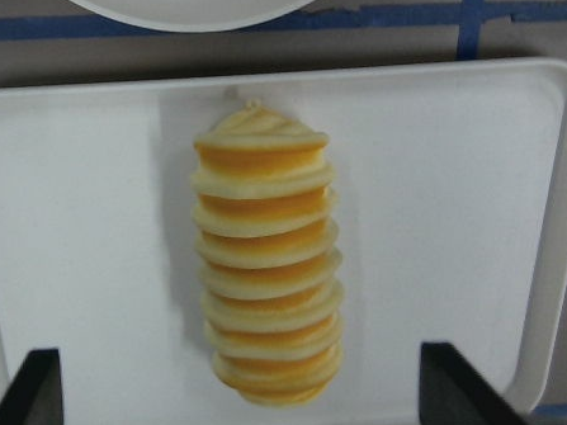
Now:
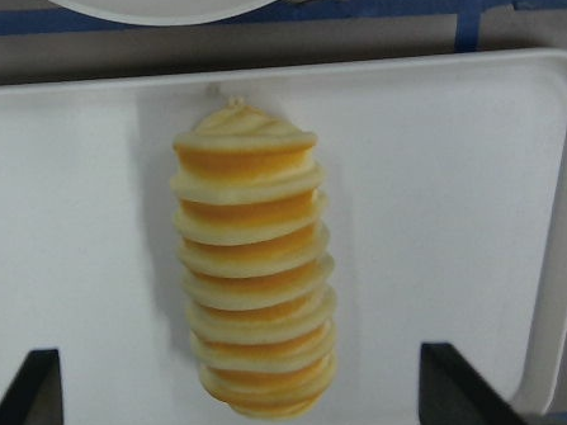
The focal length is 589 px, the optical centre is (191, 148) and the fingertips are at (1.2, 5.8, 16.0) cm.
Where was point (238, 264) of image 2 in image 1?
[253, 255]
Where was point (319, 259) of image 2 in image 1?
[328, 252]
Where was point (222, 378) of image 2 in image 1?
[234, 366]
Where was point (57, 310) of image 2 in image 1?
[77, 301]
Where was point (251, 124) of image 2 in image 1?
[268, 125]
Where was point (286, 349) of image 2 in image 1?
[296, 337]
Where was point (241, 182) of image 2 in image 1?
[258, 178]
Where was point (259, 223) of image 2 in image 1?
[274, 217]
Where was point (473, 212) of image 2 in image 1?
[472, 211]
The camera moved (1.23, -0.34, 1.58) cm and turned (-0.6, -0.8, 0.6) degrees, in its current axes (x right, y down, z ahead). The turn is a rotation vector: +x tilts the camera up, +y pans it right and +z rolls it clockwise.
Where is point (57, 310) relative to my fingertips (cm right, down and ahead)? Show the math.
Same point in image 1: (77, 301)
Lens distortion: small
Without the rotation = (77, 301) rotated by (0.6, 0.8, -0.6) degrees = (87, 295)
Parallax in x = 87 - 57 = 30 px
Pixels from centre = 87 - 191 = -104 px
Depth = (focal length * move right - pixels from centre * move ahead) / parallax = (589 * 1.23 - (-104) * 1.58) / 30 = (724.47 - (-164.32)) / 30 = 888.79 / 30 = 29.6 cm
Right of the camera = (x - centre x) * depth / focal length = (57 - 191) * 29.6 / 589 = -6.7 cm
Down from the camera = (y - centre y) * depth / focal length = (310 - 148) * 29.6 / 589 = 8.1 cm
From the fingertips = (right, down, depth) - fingertips = (-6.7, 8.1, 29.6) - (1.2, 5.8, 16.0) = (-7.9, 2.3, 13.6) cm
Between the fingers? no
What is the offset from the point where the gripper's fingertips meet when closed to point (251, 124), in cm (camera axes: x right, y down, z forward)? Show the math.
Same point in image 1: (268, 125)
Lens distortion: small
Without the rotation = (268, 125) rotated by (0.6, 0.8, -0.6) degrees = (276, 118)
Parallax in x = 276 - 251 = 25 px
Pixels from centre = 276 - 191 = 85 px
Depth = (focal length * move right - pixels from centre * move ahead) / parallax = (589 * 1.23 - 85 * 1.58) / 25 = (724.47 - 134.3) / 25 = 590.17 / 25 = 23.6 cm
Right of the camera = (x - centre x) * depth / focal length = (251 - 191) * 23.6 / 589 = 2.4 cm
Down from the camera = (y - centre y) * depth / focal length = (124 - 148) * 23.6 / 589 = -1.0 cm
From the fingertips = (right, down, depth) - fingertips = (2.4, -1.0, 23.6) - (1.2, 5.8, 16.0) = (1.2, -6.8, 7.6) cm
Between the fingers? no
